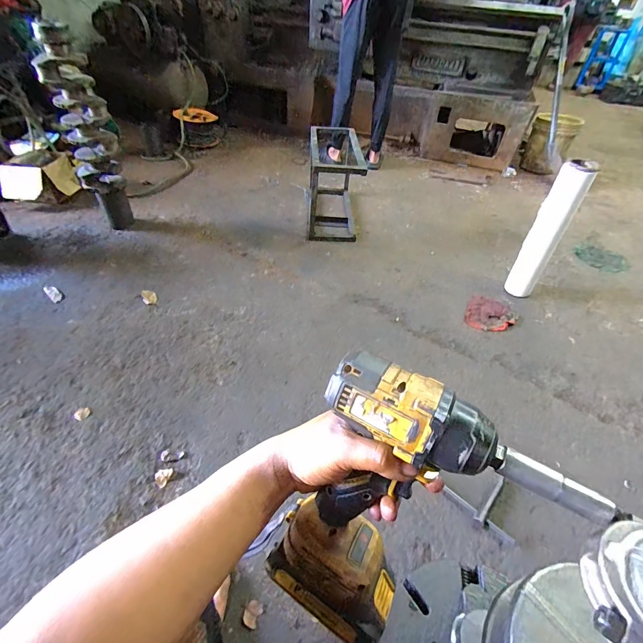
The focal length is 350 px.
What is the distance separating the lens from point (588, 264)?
166.4 cm

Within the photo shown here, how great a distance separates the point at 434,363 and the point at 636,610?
1008 mm

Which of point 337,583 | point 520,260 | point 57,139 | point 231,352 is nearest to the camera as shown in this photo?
point 337,583

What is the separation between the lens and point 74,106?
1.366m

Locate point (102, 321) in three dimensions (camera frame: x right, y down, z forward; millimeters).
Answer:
(-740, -1, 1192)

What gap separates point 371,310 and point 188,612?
1162 mm

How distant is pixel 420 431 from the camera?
0.835 feet

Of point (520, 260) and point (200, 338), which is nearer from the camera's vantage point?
point (200, 338)

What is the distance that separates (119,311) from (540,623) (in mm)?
1324

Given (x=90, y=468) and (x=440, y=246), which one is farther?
(x=440, y=246)

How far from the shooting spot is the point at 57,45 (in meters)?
1.271

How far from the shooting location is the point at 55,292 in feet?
4.161

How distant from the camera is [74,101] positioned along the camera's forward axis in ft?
4.489

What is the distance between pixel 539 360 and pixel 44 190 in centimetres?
230.4

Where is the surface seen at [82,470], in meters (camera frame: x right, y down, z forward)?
(-0.568, 0.355, 0.839)

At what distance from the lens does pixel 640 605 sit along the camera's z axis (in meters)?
0.192

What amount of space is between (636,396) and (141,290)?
1730mm

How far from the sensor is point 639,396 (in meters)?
1.123

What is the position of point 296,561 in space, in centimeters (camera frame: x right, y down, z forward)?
(-2.3, 21.7, 32.0)

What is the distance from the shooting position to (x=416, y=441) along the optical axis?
0.257 m

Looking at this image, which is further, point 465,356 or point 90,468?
point 465,356

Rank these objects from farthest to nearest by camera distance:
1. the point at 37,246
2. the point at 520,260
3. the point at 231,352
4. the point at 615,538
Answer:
the point at 37,246, the point at 520,260, the point at 231,352, the point at 615,538

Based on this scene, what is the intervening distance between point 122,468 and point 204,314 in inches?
22.50
